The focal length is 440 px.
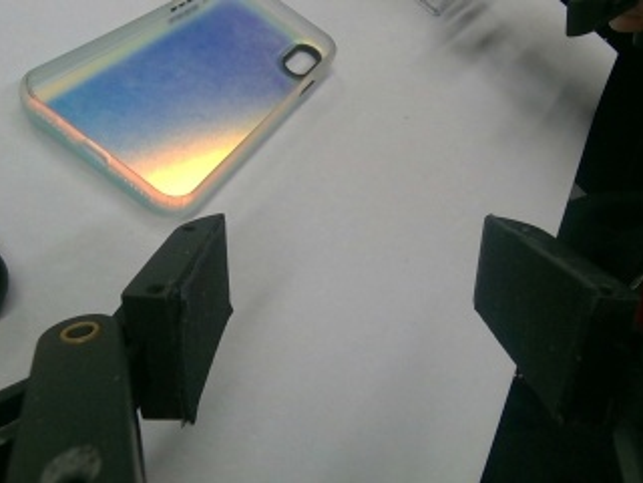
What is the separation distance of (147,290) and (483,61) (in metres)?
0.338

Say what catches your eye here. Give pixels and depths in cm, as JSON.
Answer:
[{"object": "iridescent phone case", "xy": [175, 99], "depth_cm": 18.8}]

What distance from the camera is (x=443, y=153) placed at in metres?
0.256

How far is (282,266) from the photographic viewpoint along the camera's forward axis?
173 millimetres

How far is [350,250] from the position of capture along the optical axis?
7.54 inches

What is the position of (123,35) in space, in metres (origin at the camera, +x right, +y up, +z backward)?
(-0.089, 0.092, -0.192)

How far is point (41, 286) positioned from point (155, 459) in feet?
0.206

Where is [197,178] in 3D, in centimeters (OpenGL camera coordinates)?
(-5.0, 2.5, -17.4)

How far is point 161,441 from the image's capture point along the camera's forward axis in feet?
0.415

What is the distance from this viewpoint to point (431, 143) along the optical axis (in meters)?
0.256

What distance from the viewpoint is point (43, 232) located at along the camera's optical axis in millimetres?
139

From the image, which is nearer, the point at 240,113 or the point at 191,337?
the point at 191,337

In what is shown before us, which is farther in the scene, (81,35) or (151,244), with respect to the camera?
(81,35)

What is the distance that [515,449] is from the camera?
20.9 centimetres

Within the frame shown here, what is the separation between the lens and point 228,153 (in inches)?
7.35

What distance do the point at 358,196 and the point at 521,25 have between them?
0.307m

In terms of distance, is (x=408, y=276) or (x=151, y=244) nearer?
(x=151, y=244)

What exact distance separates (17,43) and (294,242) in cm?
13.4
